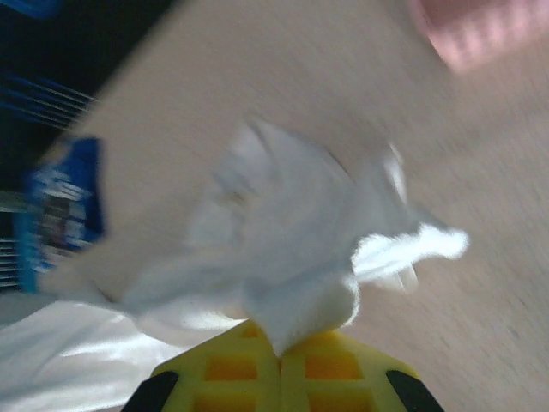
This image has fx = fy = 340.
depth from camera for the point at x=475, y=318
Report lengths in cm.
approximately 26.7 cm
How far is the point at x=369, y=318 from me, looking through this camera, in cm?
approximately 31.6 cm
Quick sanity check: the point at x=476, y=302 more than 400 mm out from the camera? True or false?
false
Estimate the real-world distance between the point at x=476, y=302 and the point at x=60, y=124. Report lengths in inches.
approximately 30.1 in
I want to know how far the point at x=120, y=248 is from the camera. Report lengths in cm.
approximately 56.3 cm
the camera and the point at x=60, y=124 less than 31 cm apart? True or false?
false
